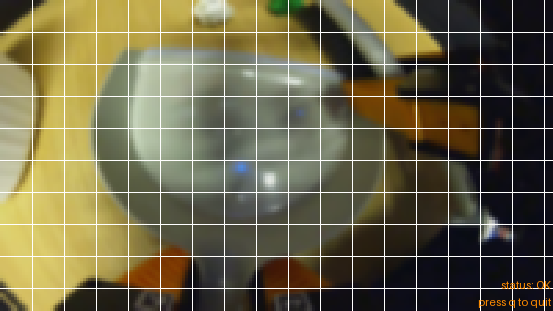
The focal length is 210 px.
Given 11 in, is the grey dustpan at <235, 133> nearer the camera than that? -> yes
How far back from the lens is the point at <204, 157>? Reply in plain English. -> Maybe 5.8 in.
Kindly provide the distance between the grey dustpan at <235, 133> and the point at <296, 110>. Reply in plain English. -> roughly 2.1 in
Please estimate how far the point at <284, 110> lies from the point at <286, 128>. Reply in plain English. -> Somewhere around 0.6 in.
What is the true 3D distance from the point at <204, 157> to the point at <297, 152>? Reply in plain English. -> 2.8 in or so.
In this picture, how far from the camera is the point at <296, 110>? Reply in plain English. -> About 6.5 in from the camera.
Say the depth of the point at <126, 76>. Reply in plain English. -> Estimated at 4.9 in.
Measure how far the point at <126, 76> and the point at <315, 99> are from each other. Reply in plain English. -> About 6.1 in apart.
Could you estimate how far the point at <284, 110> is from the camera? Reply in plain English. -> About 6.4 in.
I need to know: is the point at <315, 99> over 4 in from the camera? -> yes
